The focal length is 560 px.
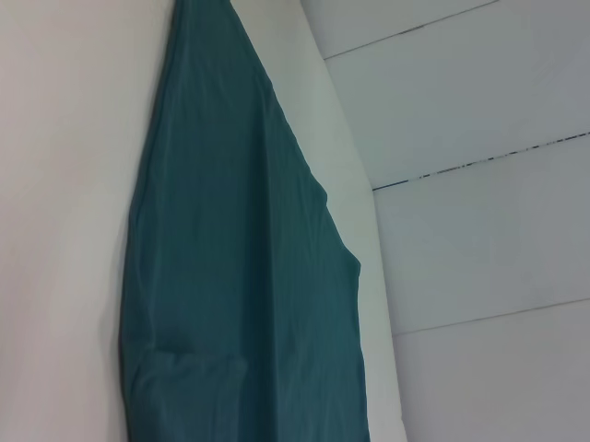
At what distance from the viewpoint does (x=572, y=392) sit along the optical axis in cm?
95.5

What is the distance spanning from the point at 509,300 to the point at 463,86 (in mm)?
442

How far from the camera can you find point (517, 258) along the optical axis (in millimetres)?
1135

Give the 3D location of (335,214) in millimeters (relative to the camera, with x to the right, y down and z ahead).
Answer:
(70, -16, 851)

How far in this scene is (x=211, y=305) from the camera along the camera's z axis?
1.197 feet

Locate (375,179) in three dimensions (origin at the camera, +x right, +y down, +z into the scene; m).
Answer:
(0.208, -0.110, 1.354)

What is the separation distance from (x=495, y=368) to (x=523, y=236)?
0.961ft

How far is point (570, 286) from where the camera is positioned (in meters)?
1.06

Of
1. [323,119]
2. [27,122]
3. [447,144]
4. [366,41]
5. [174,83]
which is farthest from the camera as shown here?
[447,144]

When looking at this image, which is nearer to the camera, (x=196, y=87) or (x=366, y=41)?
(x=196, y=87)

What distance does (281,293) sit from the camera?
50.5cm

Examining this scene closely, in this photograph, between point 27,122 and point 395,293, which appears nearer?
point 27,122

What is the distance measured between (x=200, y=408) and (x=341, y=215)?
62.4 centimetres

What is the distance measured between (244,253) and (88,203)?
19.0cm

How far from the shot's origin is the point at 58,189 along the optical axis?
0.25 metres

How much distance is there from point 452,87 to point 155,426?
1.05 metres

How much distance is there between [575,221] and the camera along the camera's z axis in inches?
44.76

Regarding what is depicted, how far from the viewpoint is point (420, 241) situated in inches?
49.03

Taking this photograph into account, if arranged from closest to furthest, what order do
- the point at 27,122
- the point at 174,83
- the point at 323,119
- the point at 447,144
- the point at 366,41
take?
the point at 27,122, the point at 174,83, the point at 323,119, the point at 366,41, the point at 447,144

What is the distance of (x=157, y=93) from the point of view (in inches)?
14.46

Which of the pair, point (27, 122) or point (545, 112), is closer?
point (27, 122)

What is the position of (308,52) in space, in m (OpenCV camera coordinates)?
(0.033, -0.294, 0.964)

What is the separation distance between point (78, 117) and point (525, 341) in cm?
96.4
